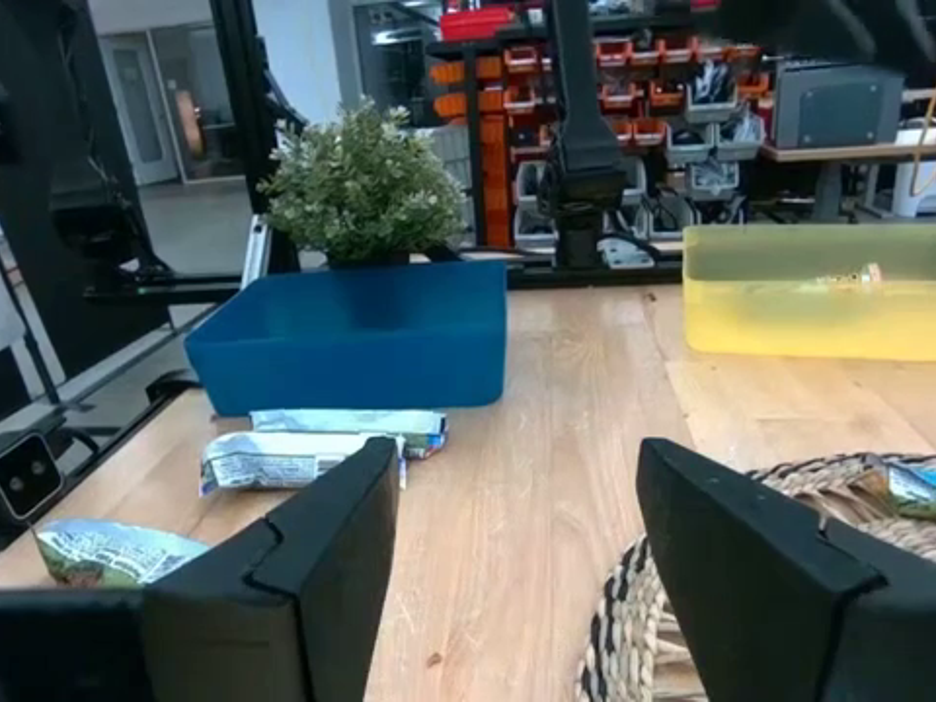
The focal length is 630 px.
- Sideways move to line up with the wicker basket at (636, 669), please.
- 6.0 centimeters to the right
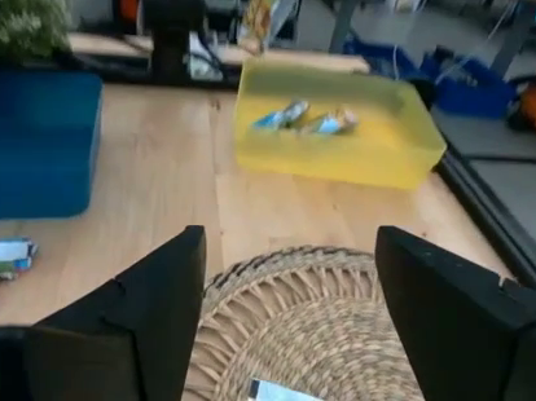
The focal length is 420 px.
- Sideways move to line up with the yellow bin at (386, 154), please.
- 14.4 centimeters to the right
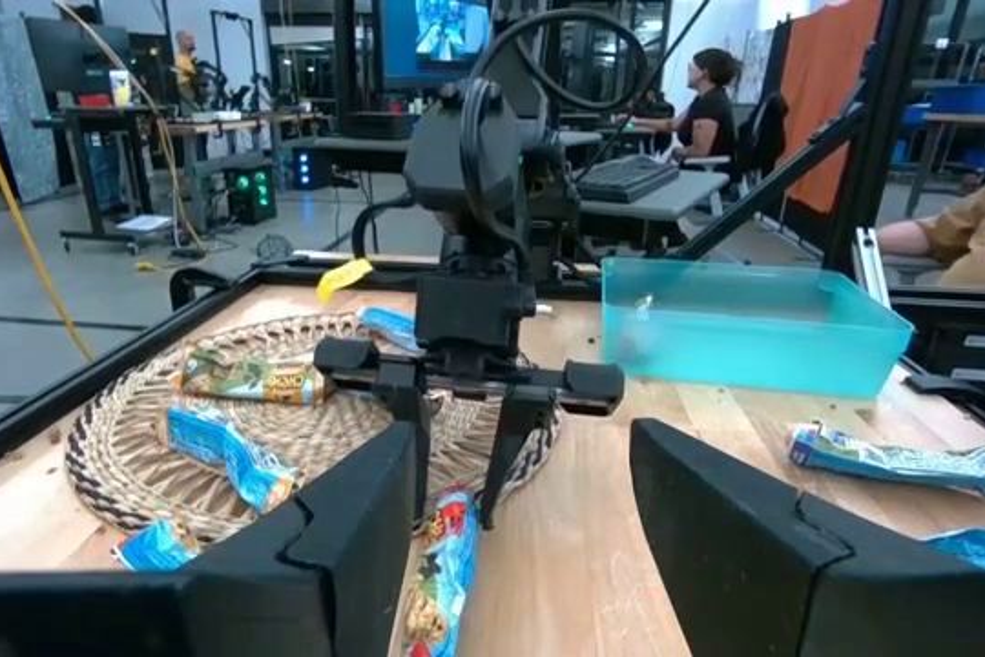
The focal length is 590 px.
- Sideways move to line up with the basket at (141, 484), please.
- 21.7 centimeters to the left
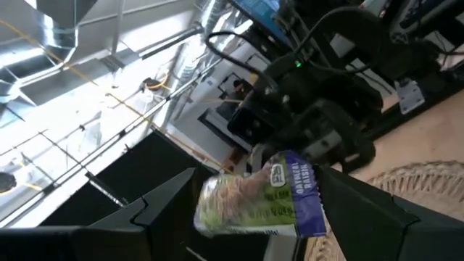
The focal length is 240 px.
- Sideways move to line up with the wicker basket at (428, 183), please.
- 31.3 centimeters to the right
